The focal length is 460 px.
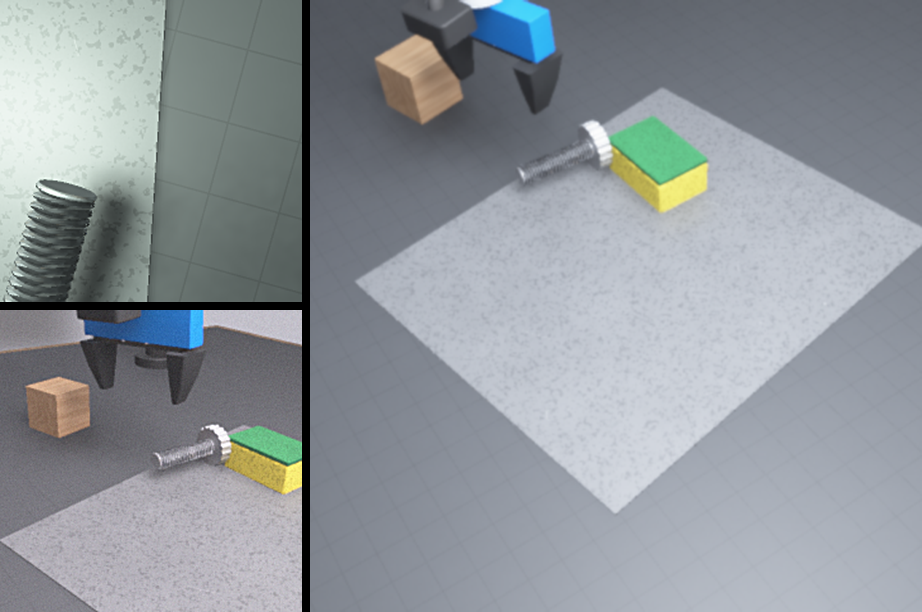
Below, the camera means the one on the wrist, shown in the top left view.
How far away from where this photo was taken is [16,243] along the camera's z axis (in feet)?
0.602

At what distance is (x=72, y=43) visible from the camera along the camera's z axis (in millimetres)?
178

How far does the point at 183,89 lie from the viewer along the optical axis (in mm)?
172

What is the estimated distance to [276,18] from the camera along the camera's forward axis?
165 mm

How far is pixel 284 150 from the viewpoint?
0.542 ft
